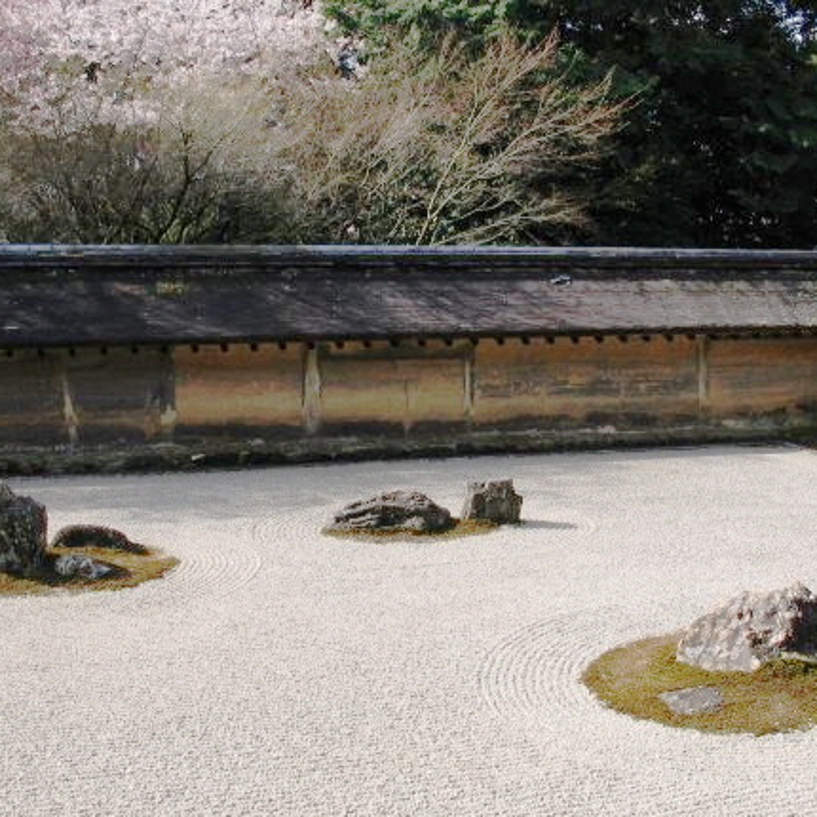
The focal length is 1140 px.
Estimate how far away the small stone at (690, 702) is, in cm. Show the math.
Edges: (664, 704), (722, 696)
True span: about 37.0 cm
Span in pixels = sqrt((722 - 664)^2 + (704 - 696)^2) = 59 px
Depth = focal length * true span / span in pixels = 1140 * 37.0 / 59 = 714.9 cm
